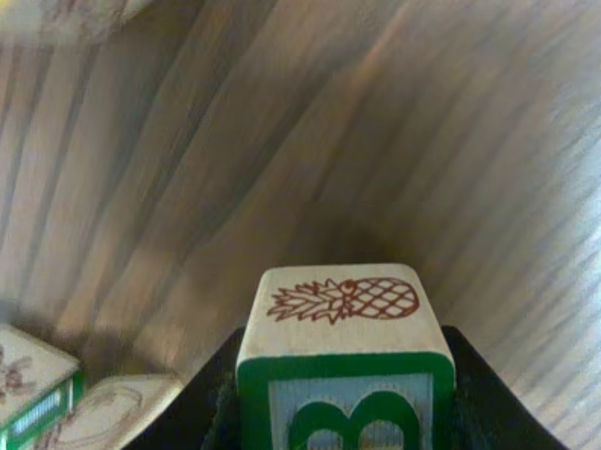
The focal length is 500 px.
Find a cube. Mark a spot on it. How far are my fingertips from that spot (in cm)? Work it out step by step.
Where the fingertips would meet: at (330, 358), depth: about 9.5 cm
Cube: at (343, 375), depth: about 7.1 cm
Forward = object depth - fingertip depth = 7.1 - 9.5 = -2.4 cm
Right of the fingertips: about 0.2 cm
Down from the fingertips: about -0.6 cm
Distance = sqrt(forward^2 + right^2 + down^2) = sqrt((-2.4)^2 + 0.2^2 + (-0.6)^2) = 2.5 cm
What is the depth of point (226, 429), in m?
0.069
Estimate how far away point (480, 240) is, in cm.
9.5
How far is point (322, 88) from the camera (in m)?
0.096
